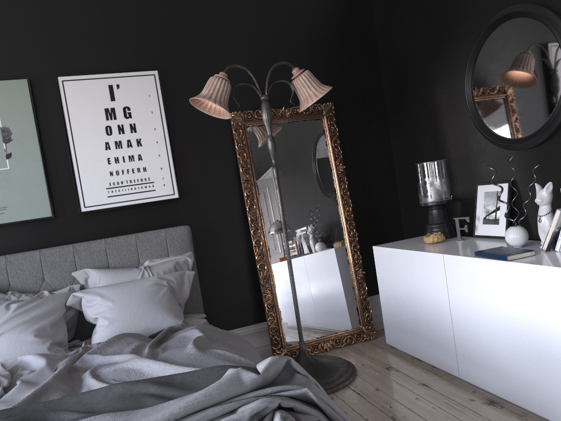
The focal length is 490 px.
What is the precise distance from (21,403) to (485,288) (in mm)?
2484

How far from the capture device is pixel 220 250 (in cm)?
420

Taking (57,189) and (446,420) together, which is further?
(57,189)

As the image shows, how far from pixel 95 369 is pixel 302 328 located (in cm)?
213

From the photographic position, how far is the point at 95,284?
3599mm

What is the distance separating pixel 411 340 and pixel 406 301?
0.31 metres

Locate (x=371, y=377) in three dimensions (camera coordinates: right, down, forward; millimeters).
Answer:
(668, 1158, 3580)

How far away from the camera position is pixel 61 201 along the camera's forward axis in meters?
3.79

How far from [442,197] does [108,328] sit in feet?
8.65

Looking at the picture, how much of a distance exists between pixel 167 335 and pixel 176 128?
1810 mm

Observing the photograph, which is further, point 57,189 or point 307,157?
point 307,157

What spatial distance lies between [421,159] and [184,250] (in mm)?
2210

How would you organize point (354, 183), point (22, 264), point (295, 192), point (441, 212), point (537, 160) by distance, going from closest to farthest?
1. point (537, 160)
2. point (22, 264)
3. point (441, 212)
4. point (295, 192)
5. point (354, 183)

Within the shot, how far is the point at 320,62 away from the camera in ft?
14.7

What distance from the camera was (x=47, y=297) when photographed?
3.30 metres

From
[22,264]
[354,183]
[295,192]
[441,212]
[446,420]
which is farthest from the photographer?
[354,183]

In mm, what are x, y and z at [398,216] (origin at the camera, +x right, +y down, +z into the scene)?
(1152, -39, 4761)

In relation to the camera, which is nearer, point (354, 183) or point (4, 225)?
point (4, 225)

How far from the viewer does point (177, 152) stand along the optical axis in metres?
4.07

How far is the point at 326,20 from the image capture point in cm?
450

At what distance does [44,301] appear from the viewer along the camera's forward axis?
326cm

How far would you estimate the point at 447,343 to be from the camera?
3305mm

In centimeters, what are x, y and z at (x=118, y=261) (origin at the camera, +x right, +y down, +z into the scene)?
(-125, 32, 376)
